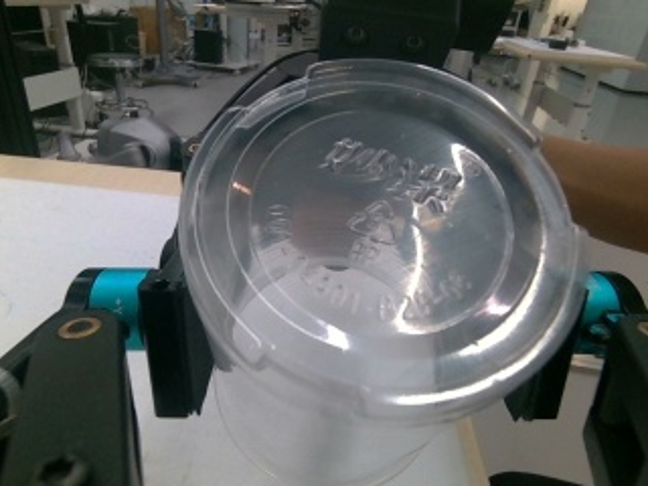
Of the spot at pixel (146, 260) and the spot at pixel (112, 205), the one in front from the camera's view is the spot at pixel (146, 260).
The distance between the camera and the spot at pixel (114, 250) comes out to 38.3 centimeters.
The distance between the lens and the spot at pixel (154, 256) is 38.1 centimeters.
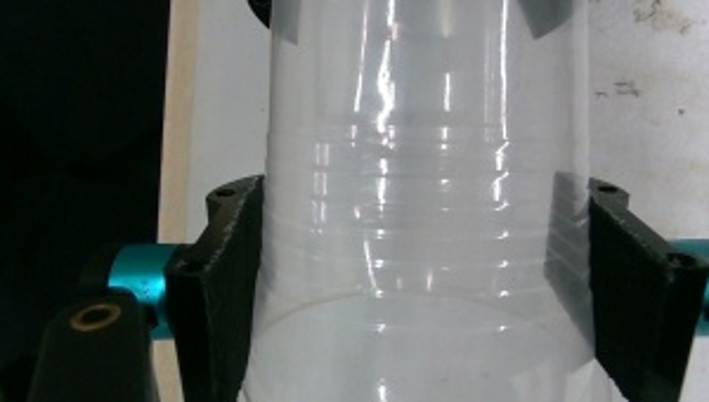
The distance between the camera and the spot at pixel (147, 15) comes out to 31.9 centimeters.
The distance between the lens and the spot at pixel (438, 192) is 7.0 centimeters.
